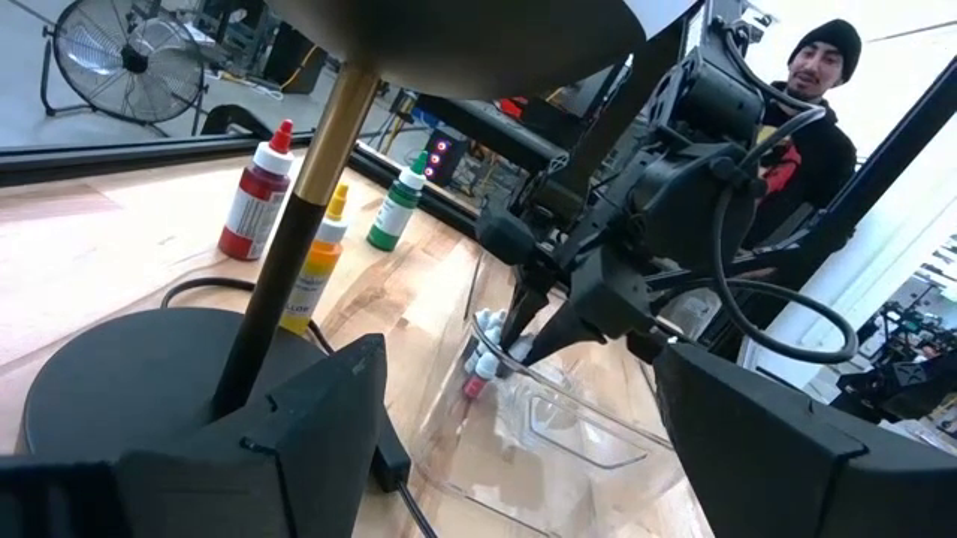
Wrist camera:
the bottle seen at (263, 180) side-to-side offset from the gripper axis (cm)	19 left
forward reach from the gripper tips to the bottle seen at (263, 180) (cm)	29
